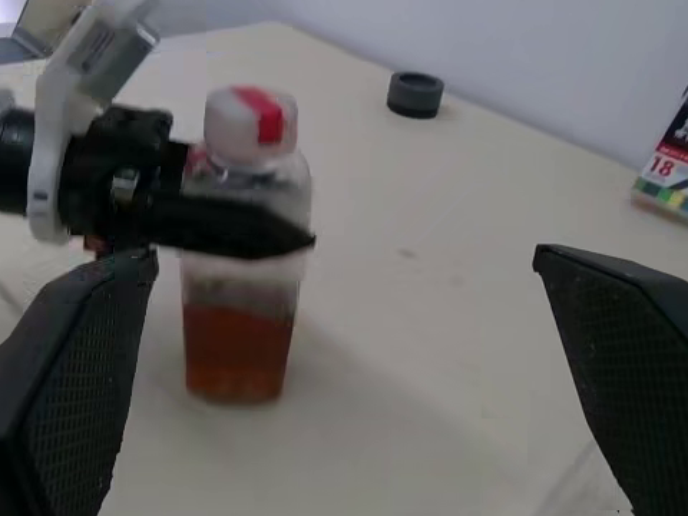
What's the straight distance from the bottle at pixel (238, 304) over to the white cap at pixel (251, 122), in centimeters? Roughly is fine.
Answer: 8 centimeters
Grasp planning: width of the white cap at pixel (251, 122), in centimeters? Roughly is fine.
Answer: 4 centimeters
